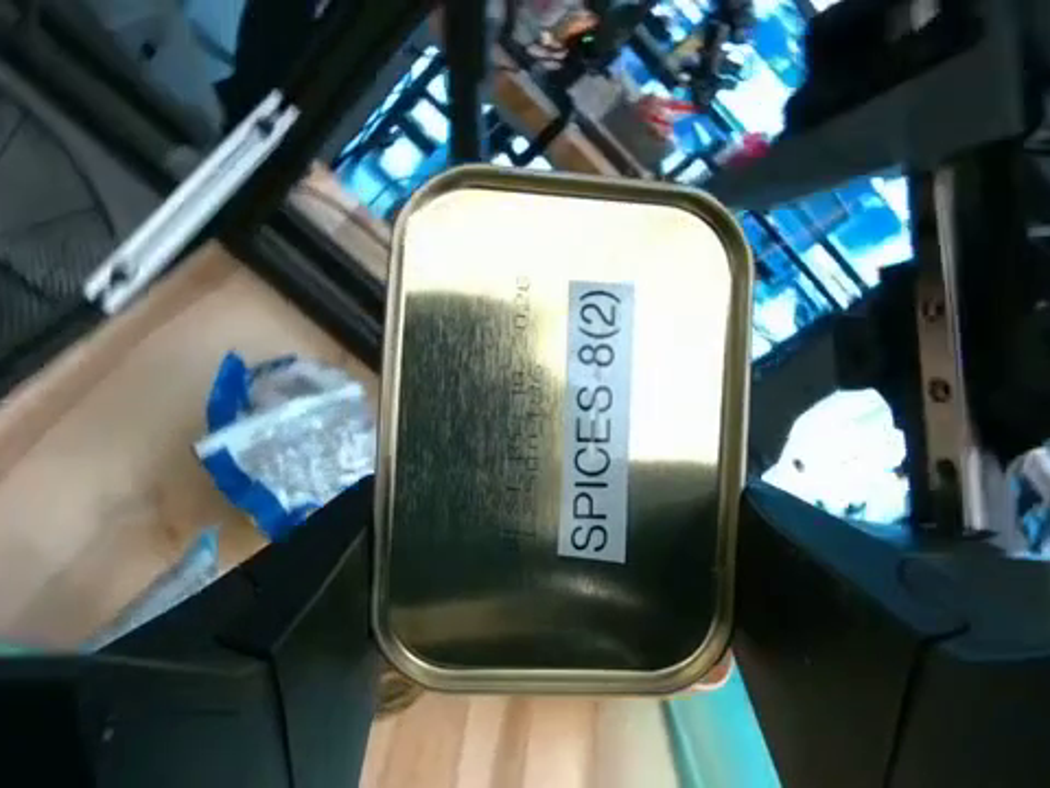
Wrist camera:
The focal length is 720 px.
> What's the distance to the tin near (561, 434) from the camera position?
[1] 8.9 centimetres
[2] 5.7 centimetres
[1]
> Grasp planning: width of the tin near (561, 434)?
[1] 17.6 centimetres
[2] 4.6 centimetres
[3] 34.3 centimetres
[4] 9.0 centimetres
[2]
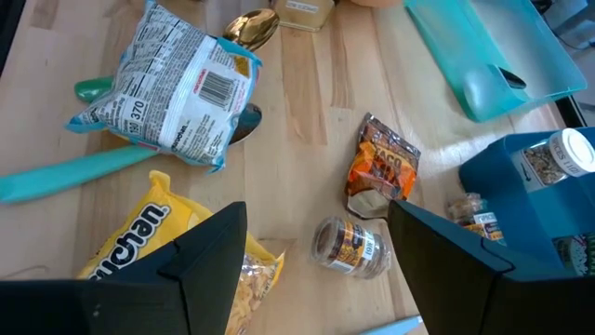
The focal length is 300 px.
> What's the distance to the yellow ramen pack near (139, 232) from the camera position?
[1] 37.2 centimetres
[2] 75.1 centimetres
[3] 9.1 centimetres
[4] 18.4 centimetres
[4]
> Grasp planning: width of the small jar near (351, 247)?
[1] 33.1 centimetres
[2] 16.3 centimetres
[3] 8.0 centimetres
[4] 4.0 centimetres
[4]
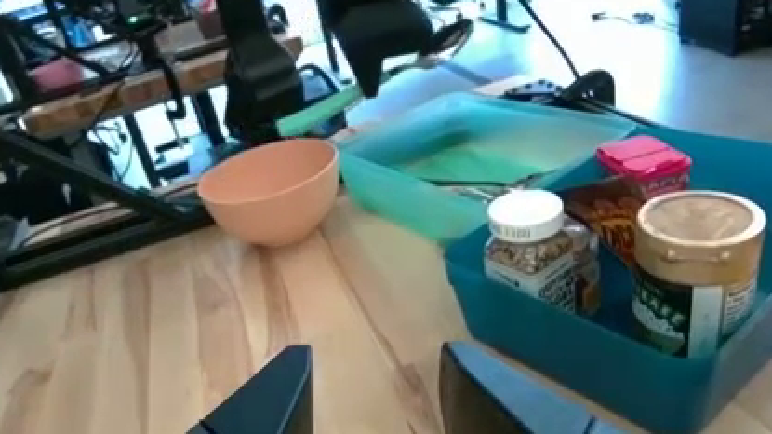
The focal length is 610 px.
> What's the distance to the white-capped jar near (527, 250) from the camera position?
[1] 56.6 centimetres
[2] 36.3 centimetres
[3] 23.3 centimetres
[2]
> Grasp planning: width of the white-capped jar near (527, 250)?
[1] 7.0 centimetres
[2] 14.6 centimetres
[1]
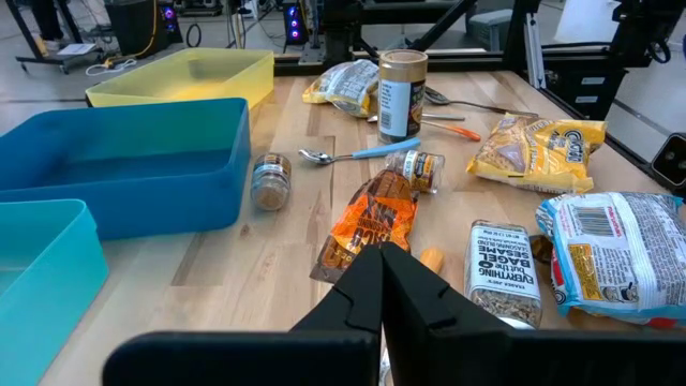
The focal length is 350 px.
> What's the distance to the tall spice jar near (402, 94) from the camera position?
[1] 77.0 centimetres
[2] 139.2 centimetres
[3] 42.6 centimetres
[3]
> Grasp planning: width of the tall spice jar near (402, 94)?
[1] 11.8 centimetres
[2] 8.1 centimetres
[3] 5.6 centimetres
[3]
